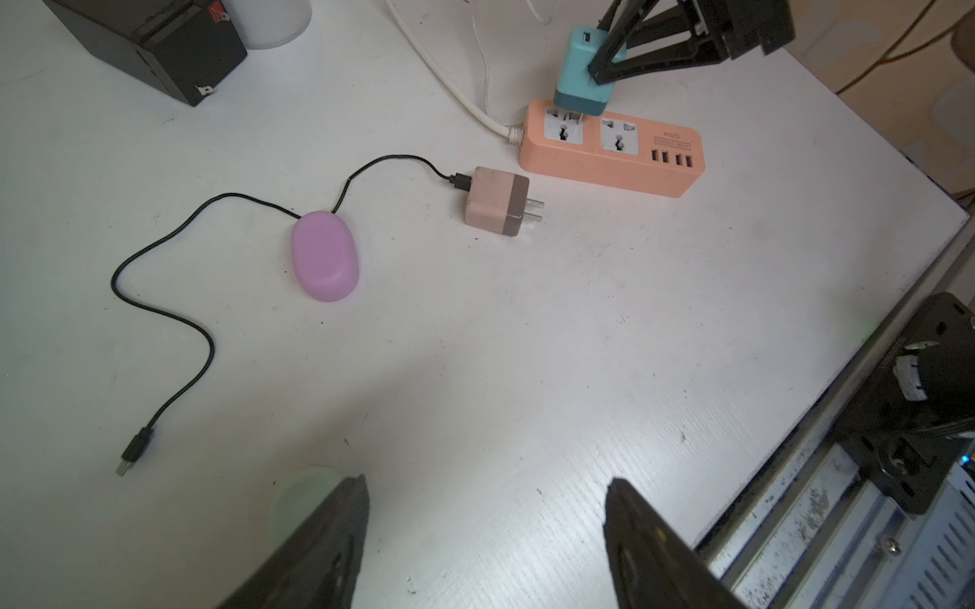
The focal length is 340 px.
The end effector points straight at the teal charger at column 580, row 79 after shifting 7.2 cm right and 11.4 cm up.
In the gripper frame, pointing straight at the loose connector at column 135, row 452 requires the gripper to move down.
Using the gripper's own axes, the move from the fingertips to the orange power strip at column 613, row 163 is 10.7 cm right, 5.7 cm up and 24.1 cm forward.
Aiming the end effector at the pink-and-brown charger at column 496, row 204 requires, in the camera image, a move up.
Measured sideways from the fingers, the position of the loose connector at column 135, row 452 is 20.3 cm left.
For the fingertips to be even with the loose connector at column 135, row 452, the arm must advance 7.7 cm.
